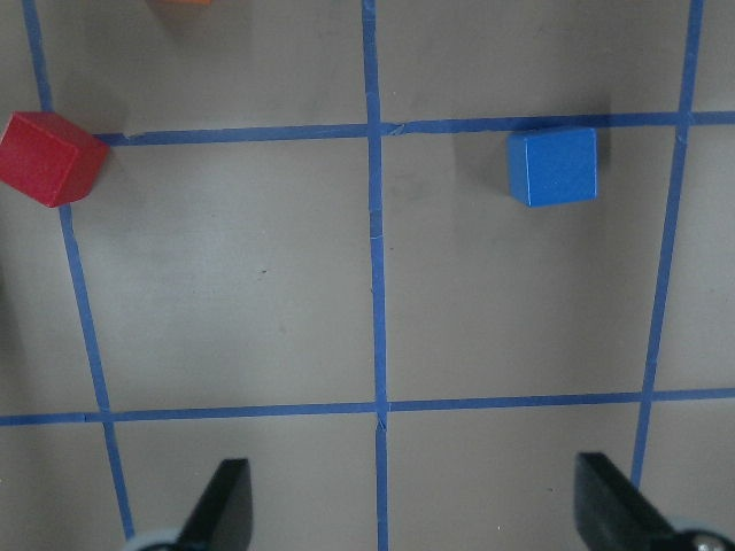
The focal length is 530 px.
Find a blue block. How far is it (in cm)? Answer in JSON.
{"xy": [552, 163], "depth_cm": 36.7}
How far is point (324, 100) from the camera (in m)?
0.401
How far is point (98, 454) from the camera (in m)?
0.486
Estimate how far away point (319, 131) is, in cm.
40.7
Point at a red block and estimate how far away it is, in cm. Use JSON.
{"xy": [52, 161], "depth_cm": 36.4}
